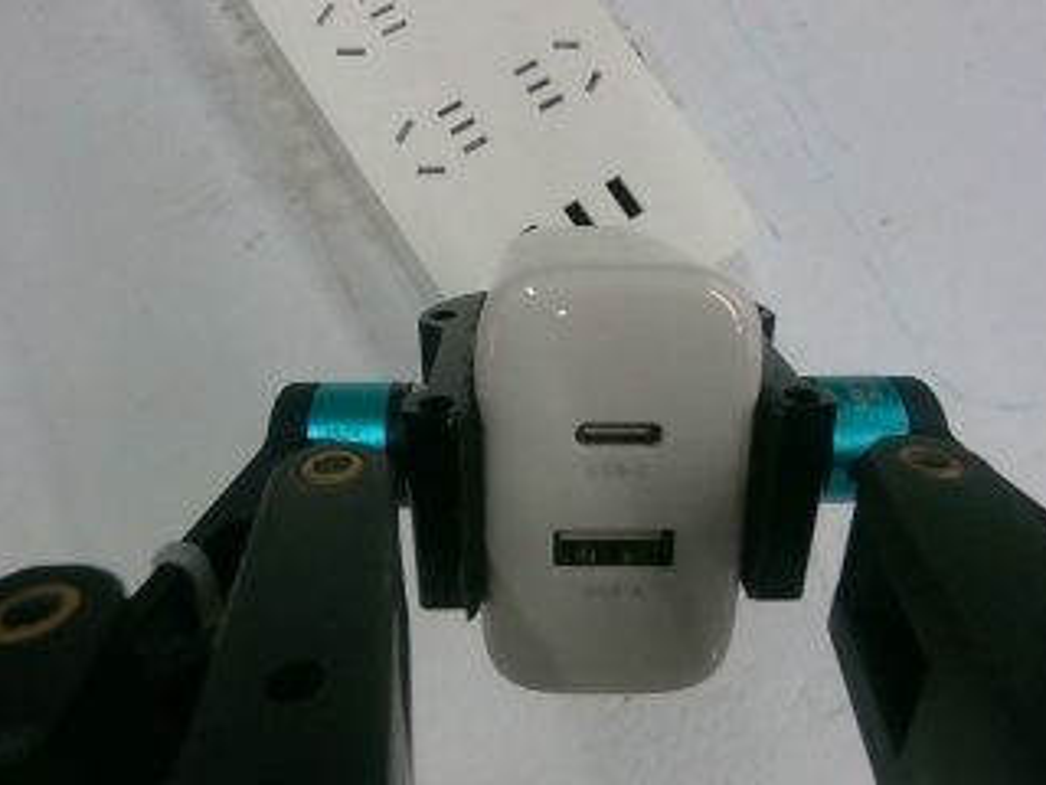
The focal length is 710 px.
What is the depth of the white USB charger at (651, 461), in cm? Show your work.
Physical size ≈ 3.3 cm
Opposite edges: (484, 459), (745, 463)
Size in pixels = √((745 - 484)² + (463 - 459)²) = 261 px
Distance = focal length × physical size / size in pixels = 710 × 3.3 / 261 = 9.0 cm
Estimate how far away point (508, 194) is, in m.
0.191
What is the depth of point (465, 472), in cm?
8.6
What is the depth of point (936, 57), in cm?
25.0
